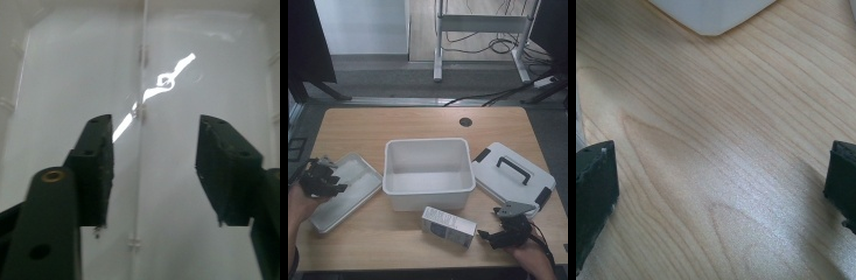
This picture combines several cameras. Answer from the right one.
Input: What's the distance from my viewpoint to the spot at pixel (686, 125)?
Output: 116 millimeters
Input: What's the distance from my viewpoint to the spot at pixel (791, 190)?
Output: 105 millimeters
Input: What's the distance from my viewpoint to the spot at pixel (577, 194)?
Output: 61 millimeters
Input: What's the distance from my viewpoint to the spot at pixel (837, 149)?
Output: 84 millimeters
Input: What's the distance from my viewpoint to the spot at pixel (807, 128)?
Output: 119 millimeters
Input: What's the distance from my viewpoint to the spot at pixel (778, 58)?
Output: 139 millimeters
